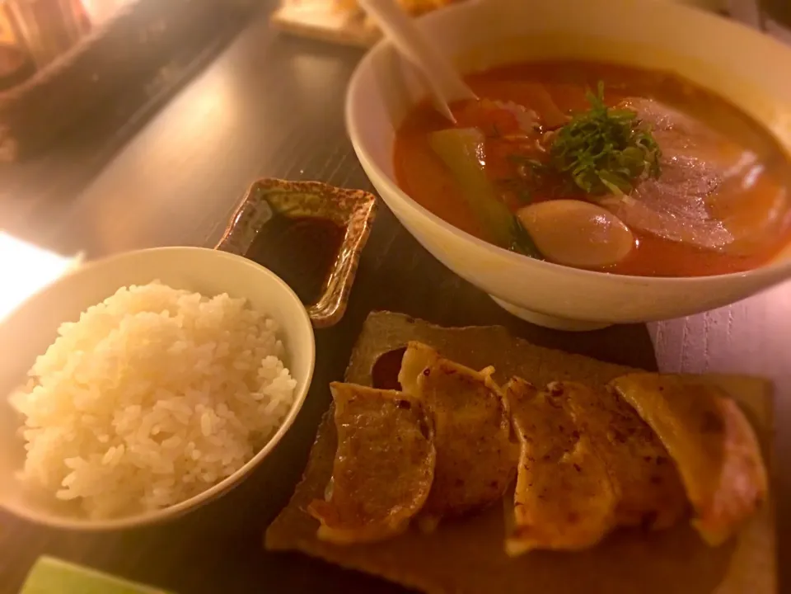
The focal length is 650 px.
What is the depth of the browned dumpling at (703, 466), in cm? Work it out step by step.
Opposite edges: (625, 374), (723, 542)
Actual span ≈ 7.5 cm
Span in the image = √((723 - 625)² + (542 - 374)²) = 194 px
Distance from the camera = focal length · actual span / span in the image = 650 · 7.5 / 194 = 25.1 cm
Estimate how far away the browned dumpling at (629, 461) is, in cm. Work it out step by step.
Opposite edges: (594, 386), (662, 529)
Actual span ≈ 6.0 cm
Span in the image = √((662 - 594)² + (529 - 386)²) = 158 px
Distance from the camera = focal length · actual span / span in the image = 650 · 6.0 / 158 = 24.7 cm
